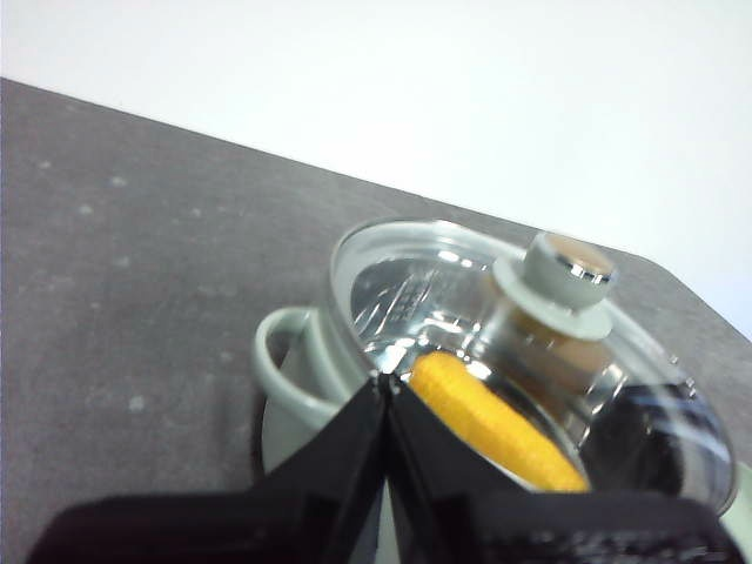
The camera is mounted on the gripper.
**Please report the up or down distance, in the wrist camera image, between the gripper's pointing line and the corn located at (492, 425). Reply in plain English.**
In the end effector frame, the vertical misalignment between the approach axis and the corn located at (492, 425) is 12.1 cm down.

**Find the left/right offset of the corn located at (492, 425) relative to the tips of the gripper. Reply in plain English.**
Lining my fingers up with the corn located at (492, 425) takes a sideways move of 6.5 cm to the right.

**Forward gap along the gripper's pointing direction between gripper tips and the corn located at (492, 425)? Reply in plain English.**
The axial distance from the jaws to the corn located at (492, 425) is 15.5 cm.

